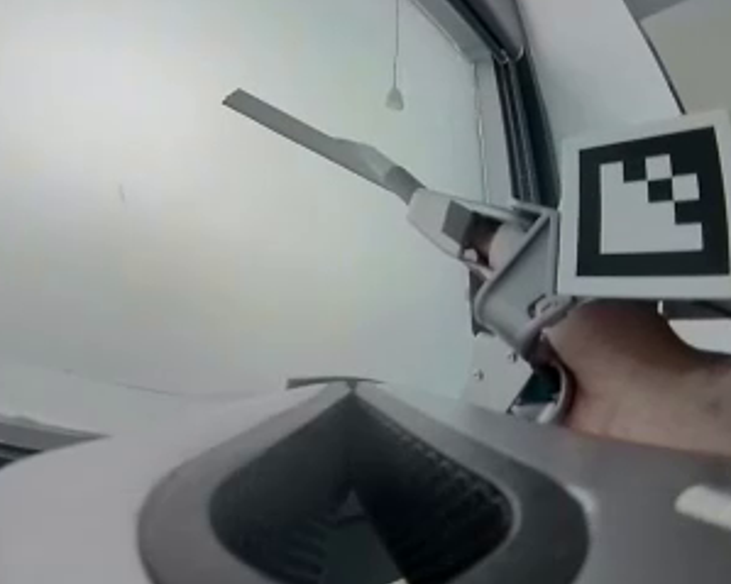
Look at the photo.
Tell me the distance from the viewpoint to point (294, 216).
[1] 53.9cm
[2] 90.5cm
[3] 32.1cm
3
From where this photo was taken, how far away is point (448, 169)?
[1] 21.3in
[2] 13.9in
1
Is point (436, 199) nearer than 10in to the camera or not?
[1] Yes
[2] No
1
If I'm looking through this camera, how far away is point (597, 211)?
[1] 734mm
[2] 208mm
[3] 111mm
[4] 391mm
3
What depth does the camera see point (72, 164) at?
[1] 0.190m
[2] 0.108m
1
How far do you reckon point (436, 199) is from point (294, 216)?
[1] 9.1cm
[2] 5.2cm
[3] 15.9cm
3
